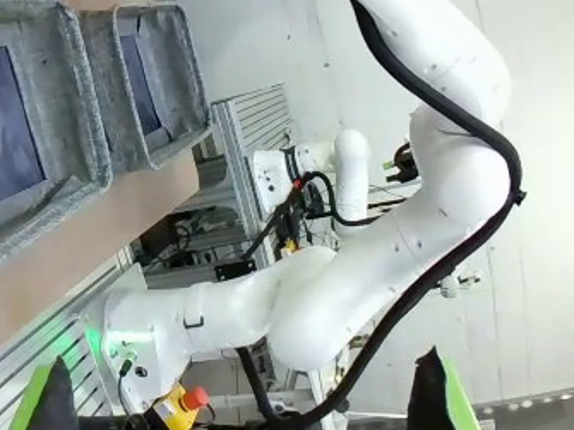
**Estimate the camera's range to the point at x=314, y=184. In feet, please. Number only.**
7.3

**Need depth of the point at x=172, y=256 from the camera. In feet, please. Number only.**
8.5

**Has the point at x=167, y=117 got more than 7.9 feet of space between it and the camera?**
nope

